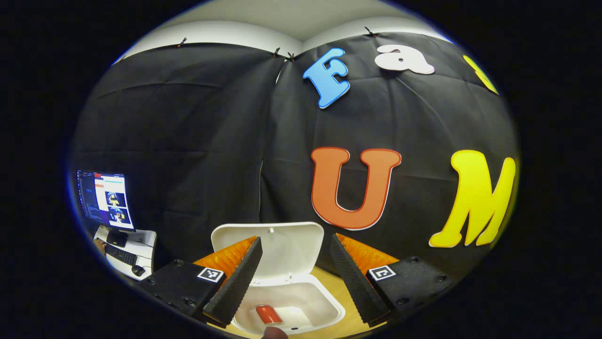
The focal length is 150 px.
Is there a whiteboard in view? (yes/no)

no

In three-dimensional space, how far apart are the spot at 201,271 and the spot at 261,113?

73.6 cm

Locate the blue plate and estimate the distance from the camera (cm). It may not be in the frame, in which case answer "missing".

missing

How much distance separates the camera from the lid? It may not be in the frame, in which case answer "missing".

22.6 cm

